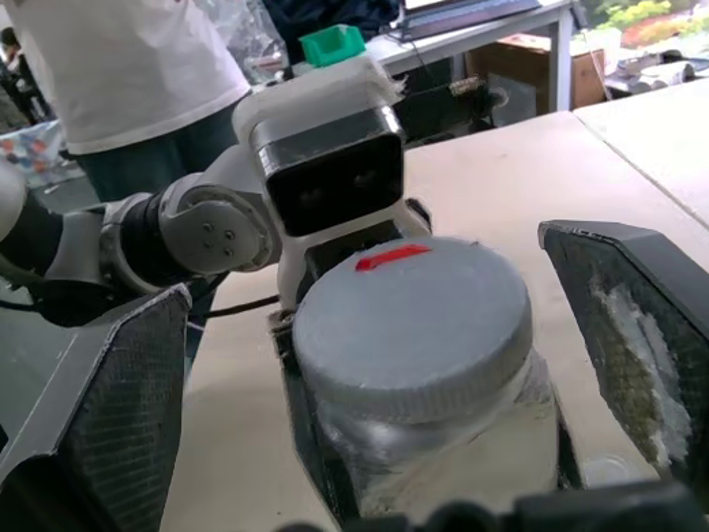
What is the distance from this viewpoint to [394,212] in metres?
0.186

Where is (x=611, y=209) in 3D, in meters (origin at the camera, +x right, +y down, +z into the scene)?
(0.217, -0.048, 0.464)

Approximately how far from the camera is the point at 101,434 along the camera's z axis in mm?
65

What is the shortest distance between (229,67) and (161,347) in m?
1.188

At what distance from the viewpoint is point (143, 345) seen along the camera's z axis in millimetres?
82

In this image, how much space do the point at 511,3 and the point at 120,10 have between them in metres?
0.937

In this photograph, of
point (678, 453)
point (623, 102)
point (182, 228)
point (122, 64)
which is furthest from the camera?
point (122, 64)

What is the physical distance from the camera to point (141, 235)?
309mm

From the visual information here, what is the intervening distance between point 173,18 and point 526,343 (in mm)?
1153

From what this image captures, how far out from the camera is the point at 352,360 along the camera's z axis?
0.091 meters

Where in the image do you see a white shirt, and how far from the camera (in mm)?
(119, 32), 988 mm

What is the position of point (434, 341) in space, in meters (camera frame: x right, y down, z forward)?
(0.013, 0.013, 0.090)

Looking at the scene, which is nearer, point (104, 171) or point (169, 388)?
point (169, 388)

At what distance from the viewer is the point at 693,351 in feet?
0.215

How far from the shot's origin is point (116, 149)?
106.7cm

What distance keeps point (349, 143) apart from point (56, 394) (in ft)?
0.365

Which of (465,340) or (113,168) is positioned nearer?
(465,340)

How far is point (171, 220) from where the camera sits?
0.294 metres
